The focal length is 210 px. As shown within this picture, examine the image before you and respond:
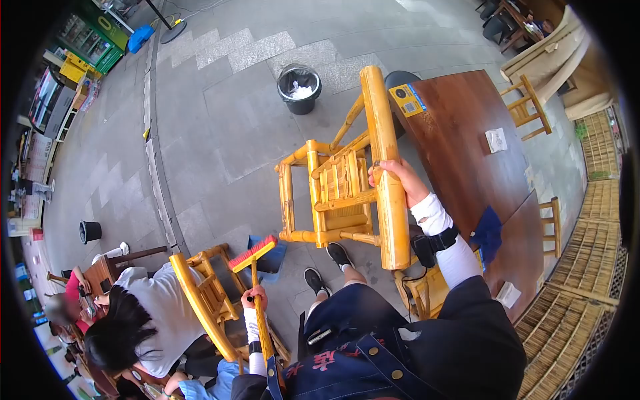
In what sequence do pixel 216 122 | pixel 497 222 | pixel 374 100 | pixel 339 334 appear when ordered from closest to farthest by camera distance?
1. pixel 374 100
2. pixel 339 334
3. pixel 497 222
4. pixel 216 122

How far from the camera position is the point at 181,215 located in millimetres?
1309

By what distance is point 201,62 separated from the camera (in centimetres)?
136.0

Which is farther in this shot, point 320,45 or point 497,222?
point 320,45

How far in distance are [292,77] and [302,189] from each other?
81.0cm

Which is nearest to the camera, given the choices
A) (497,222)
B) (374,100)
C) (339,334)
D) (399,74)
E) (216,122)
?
(374,100)

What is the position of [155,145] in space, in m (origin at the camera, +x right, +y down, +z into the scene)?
(-1.466, -0.489, 1.310)

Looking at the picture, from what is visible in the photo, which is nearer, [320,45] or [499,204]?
[499,204]

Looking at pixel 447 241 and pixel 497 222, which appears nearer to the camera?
pixel 447 241

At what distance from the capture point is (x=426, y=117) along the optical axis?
0.644m

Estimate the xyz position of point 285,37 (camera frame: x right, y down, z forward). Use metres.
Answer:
(-0.340, -1.475, 1.397)

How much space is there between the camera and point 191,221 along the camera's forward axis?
1.308 meters

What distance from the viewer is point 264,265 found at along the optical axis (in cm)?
117.1

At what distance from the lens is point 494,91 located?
0.658 metres

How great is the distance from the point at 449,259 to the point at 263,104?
59.29 inches

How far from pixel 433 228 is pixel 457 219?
16.14 inches

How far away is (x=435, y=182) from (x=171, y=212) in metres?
1.731

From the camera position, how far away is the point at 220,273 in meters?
1.382

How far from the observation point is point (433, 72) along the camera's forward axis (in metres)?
1.465

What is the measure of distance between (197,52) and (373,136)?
7.064ft

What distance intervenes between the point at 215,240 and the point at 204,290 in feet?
2.340

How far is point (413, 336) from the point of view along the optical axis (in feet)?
0.844

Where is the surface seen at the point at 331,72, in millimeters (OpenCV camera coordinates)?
(69, -1028, 1411)
